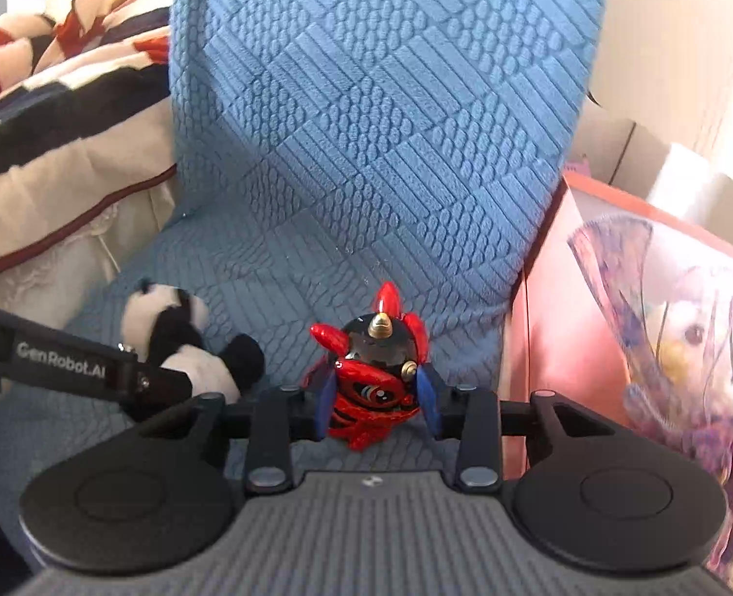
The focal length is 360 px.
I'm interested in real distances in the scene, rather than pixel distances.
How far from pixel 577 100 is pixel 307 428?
0.25 metres

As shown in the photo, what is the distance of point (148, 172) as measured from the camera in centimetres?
31.3

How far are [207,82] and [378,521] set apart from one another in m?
0.36

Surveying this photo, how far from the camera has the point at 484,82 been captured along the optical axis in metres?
0.20

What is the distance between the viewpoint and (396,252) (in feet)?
1.00

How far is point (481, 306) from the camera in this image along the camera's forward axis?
1.008 ft

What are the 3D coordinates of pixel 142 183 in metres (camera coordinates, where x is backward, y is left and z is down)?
(-0.316, 0.239, -0.121)

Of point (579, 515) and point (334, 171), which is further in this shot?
point (334, 171)

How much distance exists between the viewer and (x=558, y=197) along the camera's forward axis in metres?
0.26

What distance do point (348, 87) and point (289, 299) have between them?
0.20 m

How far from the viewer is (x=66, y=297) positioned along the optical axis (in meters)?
0.29

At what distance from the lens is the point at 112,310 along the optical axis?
0.32 m

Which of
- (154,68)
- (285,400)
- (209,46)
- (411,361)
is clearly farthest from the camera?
(154,68)

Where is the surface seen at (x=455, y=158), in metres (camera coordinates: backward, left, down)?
(-0.247, -0.066, -0.103)

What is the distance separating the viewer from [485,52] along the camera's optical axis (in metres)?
0.19

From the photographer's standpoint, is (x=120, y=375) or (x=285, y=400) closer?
(x=285, y=400)

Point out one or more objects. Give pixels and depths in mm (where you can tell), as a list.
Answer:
- panda (188, 345)
- pink box (611, 326)
- cushion (378, 131): 252 mm

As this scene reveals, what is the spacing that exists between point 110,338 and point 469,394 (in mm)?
347
